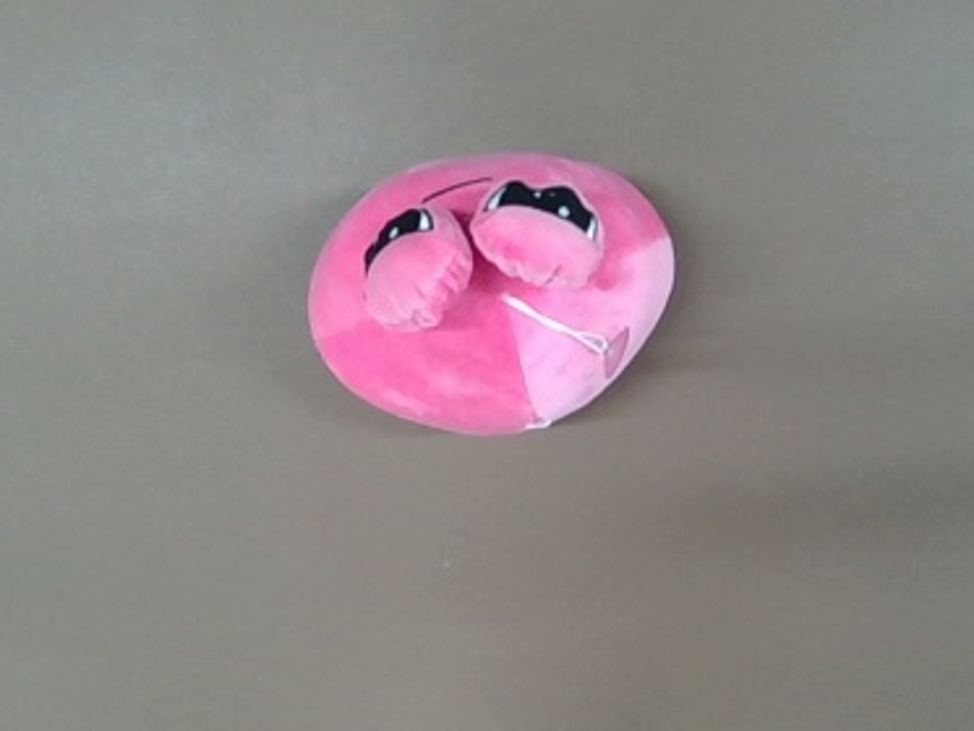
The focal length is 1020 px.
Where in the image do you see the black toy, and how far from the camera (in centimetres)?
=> I don't see the black toy anywhere in the frame.
